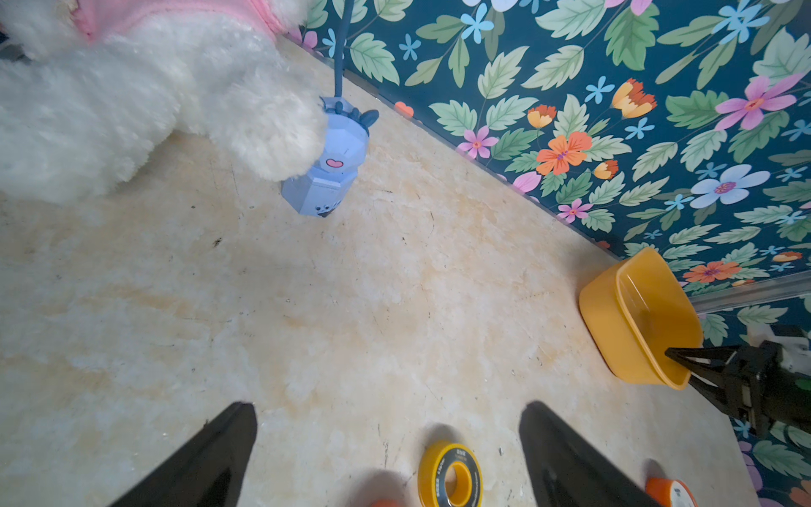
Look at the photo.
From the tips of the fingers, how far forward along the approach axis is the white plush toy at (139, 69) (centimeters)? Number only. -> 14.7
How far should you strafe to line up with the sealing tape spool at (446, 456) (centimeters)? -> right 4.5
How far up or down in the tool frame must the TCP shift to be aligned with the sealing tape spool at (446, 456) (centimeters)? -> down 16.2
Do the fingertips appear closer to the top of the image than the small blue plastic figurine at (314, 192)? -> No.
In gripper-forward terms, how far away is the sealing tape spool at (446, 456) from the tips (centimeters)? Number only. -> 7.8
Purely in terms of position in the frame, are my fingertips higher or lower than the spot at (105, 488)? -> Higher.
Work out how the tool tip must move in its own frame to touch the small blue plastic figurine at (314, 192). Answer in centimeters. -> left 7.0, then up 2.1, then forward 18.3
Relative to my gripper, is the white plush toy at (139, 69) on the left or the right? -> left
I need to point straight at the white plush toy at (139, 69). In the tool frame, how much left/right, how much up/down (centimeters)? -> left 16.0, then up 10.5
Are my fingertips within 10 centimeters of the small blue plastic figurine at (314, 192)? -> No.
